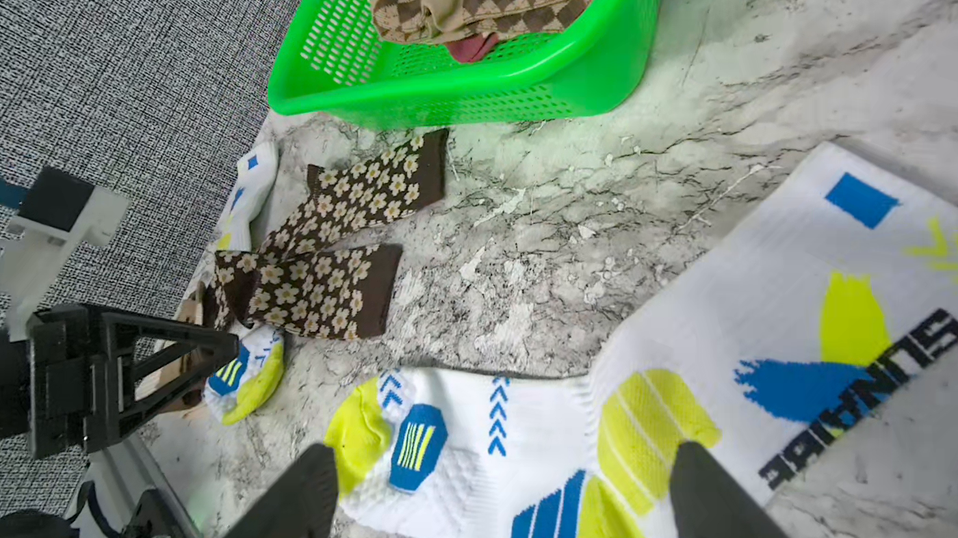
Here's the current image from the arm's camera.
In the pointing direction, the distance still to close between the jaws and the sock near x=855, y=277 is 4.2 inches.
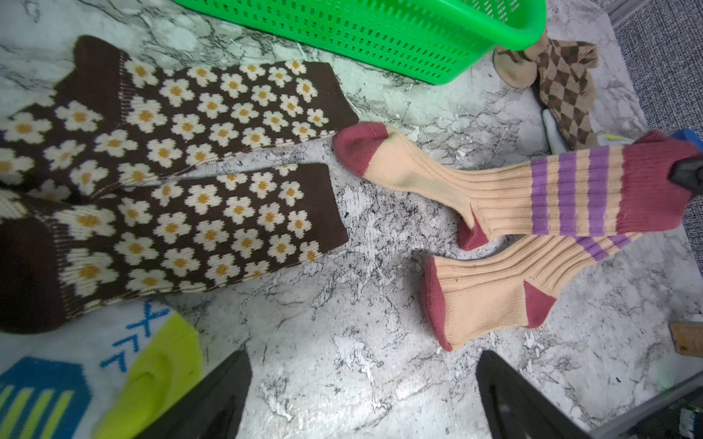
In the pointing direction, the distance still to close between the jaws and the cream brown-banded sock near x=489, y=295 is 5.0 inches.
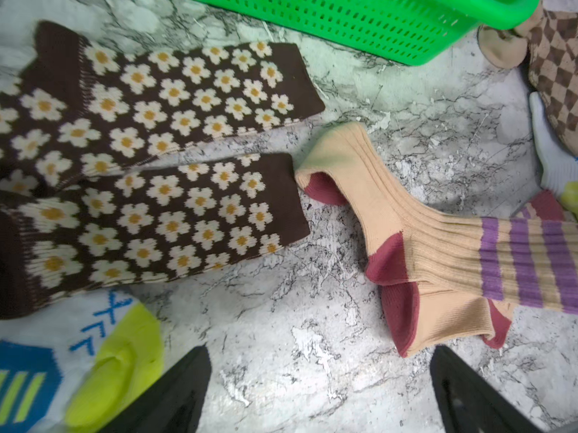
In the pointing direction, the distance still to close between the jaws and the cream brown-banded sock near x=565, y=266 is 3.3 inches.
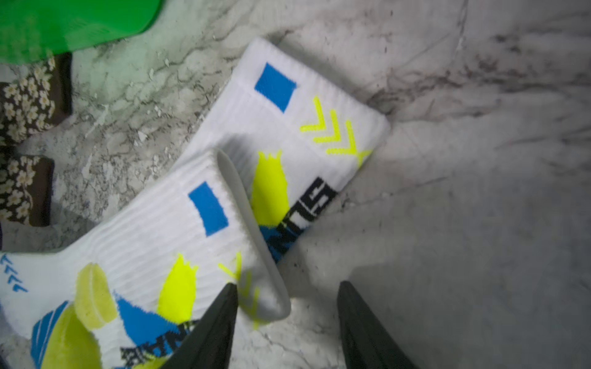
In the pointing direction, the distance still to close between the jaws and the green basket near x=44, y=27 is 5.0 inches.
